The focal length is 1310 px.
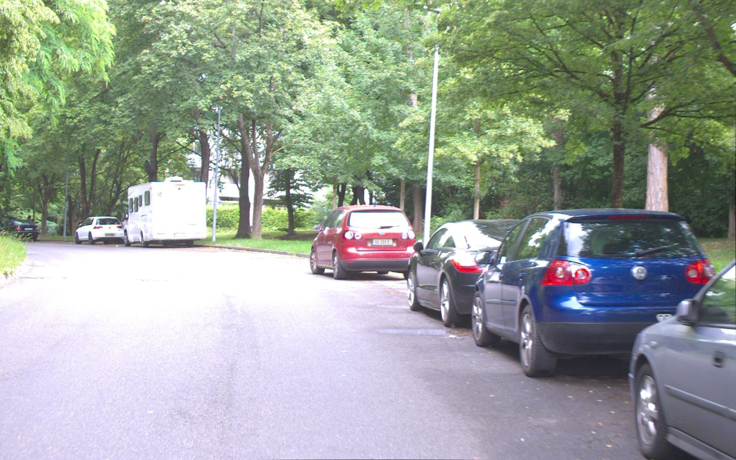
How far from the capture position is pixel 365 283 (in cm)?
2637

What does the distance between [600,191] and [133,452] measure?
128ft

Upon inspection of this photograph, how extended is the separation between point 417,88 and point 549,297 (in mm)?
27758

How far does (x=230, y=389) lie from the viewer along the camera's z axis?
11032 mm

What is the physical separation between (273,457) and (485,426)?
1.95 metres

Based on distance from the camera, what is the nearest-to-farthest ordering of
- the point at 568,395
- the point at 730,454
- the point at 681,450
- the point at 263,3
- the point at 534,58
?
1. the point at 730,454
2. the point at 681,450
3. the point at 568,395
4. the point at 534,58
5. the point at 263,3

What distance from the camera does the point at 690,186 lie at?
4075cm

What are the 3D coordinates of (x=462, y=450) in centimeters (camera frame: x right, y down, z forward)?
(62, 142, 833)

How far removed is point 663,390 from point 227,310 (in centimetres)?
1203

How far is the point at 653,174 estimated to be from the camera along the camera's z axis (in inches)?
1594

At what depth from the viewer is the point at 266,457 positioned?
804 centimetres

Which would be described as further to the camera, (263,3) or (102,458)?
(263,3)

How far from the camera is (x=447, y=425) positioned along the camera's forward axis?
935 cm

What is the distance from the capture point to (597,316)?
1109cm

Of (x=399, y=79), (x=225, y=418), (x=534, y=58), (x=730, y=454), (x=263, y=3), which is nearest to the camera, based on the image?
(x=730, y=454)

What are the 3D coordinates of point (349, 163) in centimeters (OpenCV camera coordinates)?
(-50, -188, 4039)

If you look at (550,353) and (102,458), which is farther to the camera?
(550,353)

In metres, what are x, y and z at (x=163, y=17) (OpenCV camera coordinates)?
(-8.42, -8.64, 54.85)

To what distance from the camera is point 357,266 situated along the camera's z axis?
27.0 m

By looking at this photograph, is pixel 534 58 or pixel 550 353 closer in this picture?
pixel 550 353

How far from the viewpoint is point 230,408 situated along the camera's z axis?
10021 millimetres

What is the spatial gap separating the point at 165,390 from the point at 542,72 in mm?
13191

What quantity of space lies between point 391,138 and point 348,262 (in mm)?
11669
